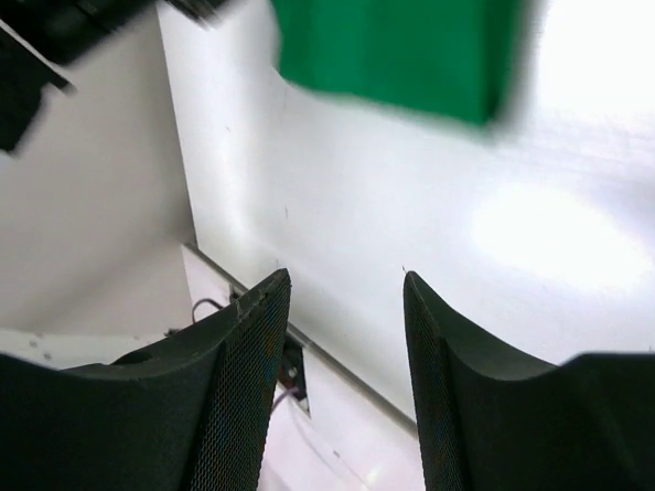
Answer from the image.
Report the distance the cloth seen at (417, 35) lies ahead of the fingertips along the gripper's heading.
1. 20 centimeters
2. 186 centimeters
3. 88 centimeters
4. 41 centimeters
1
What's the left-right separation from the fingertips to the cloth seen at (417, 35)?
1. left: 4 centimeters
2. right: 4 centimeters
2
